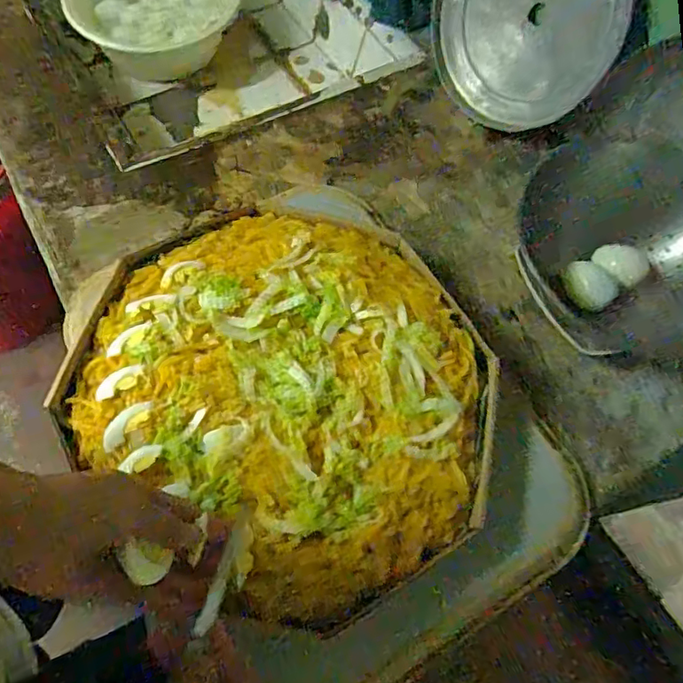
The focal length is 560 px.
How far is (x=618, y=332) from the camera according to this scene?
0.56 metres

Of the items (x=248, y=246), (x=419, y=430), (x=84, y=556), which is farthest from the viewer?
(x=248, y=246)

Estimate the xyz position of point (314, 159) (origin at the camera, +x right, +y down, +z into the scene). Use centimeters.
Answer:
(-3.3, -21.7, 65.0)

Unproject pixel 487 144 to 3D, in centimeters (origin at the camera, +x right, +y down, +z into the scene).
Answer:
(17.5, -24.0, 67.9)

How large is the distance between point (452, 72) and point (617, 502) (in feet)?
1.73

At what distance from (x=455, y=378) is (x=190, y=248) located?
0.27 m

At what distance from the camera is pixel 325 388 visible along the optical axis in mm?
473

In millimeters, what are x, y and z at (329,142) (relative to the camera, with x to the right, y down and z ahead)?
(-15, -242, 664)

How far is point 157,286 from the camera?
0.49 metres

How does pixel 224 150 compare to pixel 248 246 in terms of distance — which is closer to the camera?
pixel 248 246

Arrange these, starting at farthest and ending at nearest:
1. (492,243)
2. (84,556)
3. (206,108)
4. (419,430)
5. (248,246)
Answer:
(206,108)
(492,243)
(248,246)
(419,430)
(84,556)

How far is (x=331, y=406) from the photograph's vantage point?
1.529ft

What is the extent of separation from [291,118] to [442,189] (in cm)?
20.4

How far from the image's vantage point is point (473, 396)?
1.598 ft

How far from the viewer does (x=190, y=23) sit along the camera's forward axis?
741 millimetres

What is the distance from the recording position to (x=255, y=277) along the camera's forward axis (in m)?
0.50

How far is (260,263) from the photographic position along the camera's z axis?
511 mm

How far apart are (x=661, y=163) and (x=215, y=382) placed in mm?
486

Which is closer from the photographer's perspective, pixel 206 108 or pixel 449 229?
pixel 449 229

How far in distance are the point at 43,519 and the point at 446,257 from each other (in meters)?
0.46

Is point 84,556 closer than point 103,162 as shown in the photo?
Yes

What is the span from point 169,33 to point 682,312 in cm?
70.6

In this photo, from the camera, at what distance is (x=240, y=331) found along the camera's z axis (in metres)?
0.48
